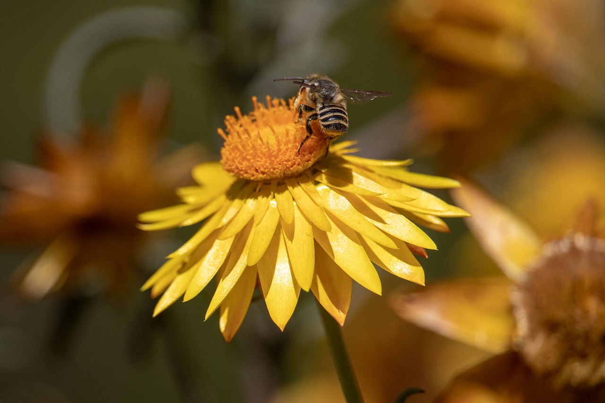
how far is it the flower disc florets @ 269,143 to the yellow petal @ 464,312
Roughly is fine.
That's roughly 3 cm.
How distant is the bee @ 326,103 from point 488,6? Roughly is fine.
About 8 cm, straight-line.
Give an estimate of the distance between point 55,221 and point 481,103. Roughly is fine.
~9 cm
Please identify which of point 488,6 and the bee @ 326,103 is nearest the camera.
That would be the bee @ 326,103.
